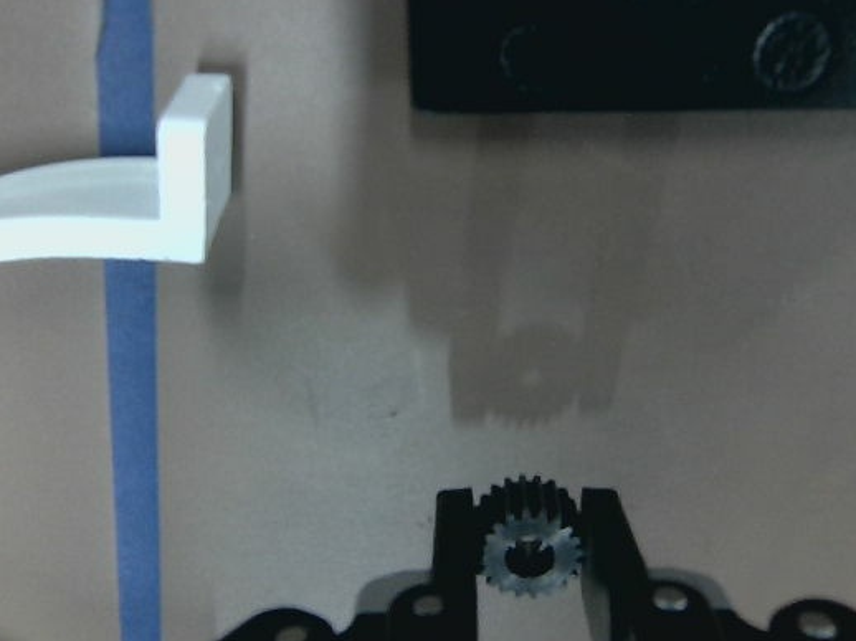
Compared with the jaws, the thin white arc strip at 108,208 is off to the left.
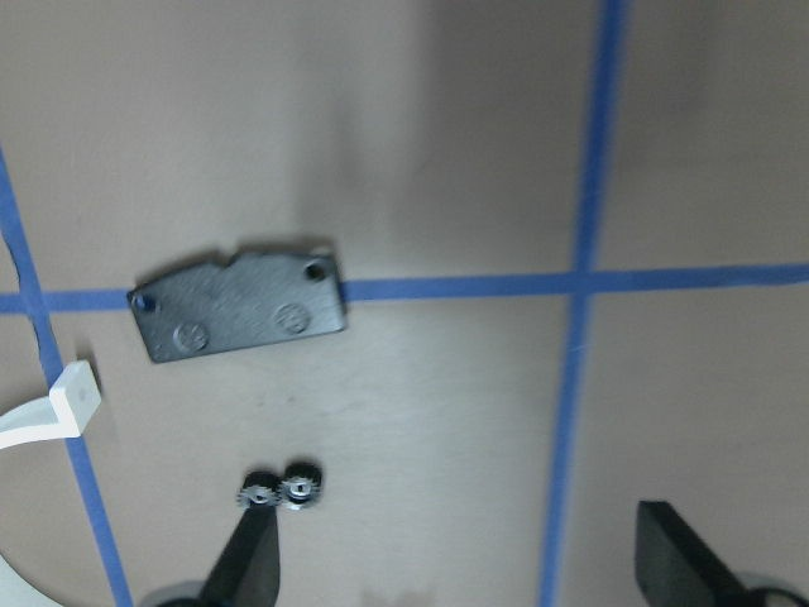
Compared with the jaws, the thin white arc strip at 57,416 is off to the left.
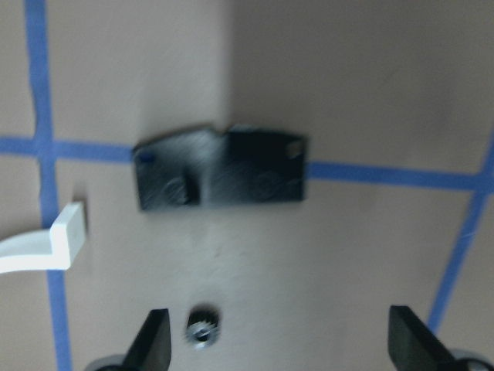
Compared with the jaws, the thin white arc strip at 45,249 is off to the left.
